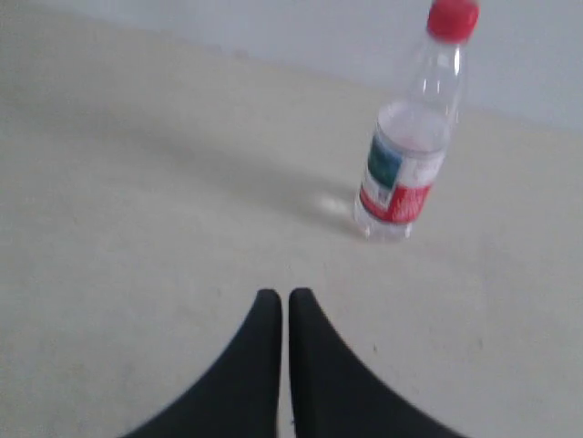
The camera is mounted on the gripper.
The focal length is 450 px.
Give me the depth of pixel [91, 349]. Use millimetres. Roughly is fine. Answer in a sentence. -> The camera depth at pixel [91, 349] is 382 millimeters.
Is the separation between the bottle @ [409, 155] and the camera under 800 millimeters? -> Yes.
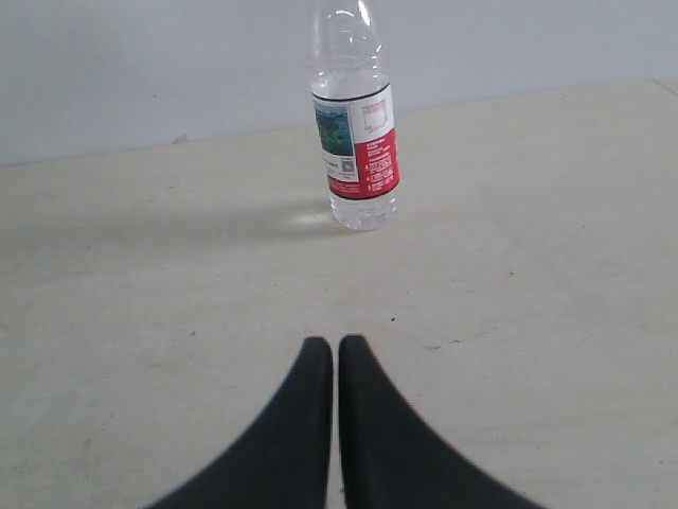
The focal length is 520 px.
Give me the depth of pixel [612, 209]. Use millimetres. Roughly is fine. Answer in a sentence. -> The camera depth at pixel [612, 209] is 443 millimeters.
Is the separation between pixel [70, 316] and the camera under 270 millimeters? -> No.
